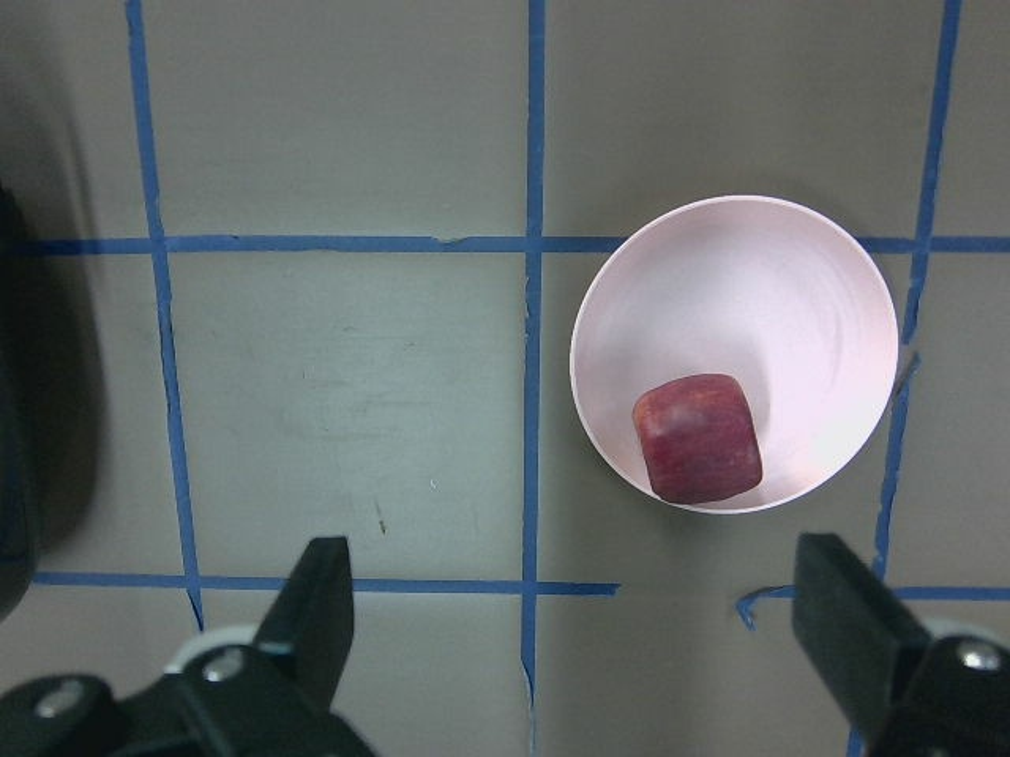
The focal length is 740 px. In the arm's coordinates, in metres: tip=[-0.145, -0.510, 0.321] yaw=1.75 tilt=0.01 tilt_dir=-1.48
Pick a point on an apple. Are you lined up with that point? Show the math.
Apple: at (692, 421)
Spot straight below the gripper: (552, 333)
Gap right in the image ≈ 0.075 m
Gap up in the image ≈ -0.040 m
Image right, in the arm's axes = (cos(yaw), sin(yaw)) = (cos(1.75), sin(1.75)) = (-0.178, 0.984)
Image up, in the arm's axes = (-sin(yaw), cos(yaw)) = (-0.984, -0.178)
Move = gap right × image right + gap up × image up = 0.075 × (-0.178, 0.984) + (-0.040) × (-0.984, -0.178) = (0.026, 0.081) m
New position = tip + move = (-0.145, -0.510) + (0.026, 0.081) = (-0.119, -0.429) m
Length of the move = √(0.026² + 0.081²) = 0.085 m
Lined up (within 0.02 m)? 0.085 ≥ 0.02, so no
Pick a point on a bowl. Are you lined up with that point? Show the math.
Bowl: at (748, 287)
Spot straight below the gripper: (552, 333)
Gap right in the image ≈ 0.122 m
Gap up in the image ≈ 0.028 m
Image right, in the arm's axes = (cos(yaw), sin(yaw)) = (cos(1.75), sin(1.75)) = (-0.178, 0.984)
Image up, in the arm's axes = (-sin(yaw), cos(yaw)) = (-0.984, -0.178)
Move = gap right × image right + gap up × image up = 0.122 × (-0.178, 0.984) + 0.028 × (-0.984, -0.178) = (-0.049, 0.115) m
New position = tip + move = (-0.145, -0.510) + (-0.049, 0.115) = (-0.194, -0.395) m
Length of the move = √((-0.049)² + 0.115²) = 0.125 m
Lined up (within 0.02 m)? 0.125 ≥ 0.02, so no
